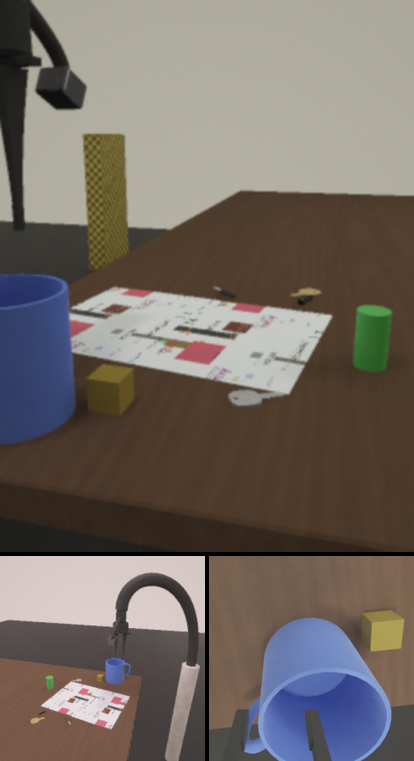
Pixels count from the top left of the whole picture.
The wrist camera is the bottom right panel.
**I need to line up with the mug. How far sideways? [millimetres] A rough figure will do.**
52 to the right

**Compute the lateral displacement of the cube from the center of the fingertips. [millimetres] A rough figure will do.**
89 to the right

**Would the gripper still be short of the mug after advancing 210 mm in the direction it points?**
no

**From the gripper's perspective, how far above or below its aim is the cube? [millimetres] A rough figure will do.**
2 up

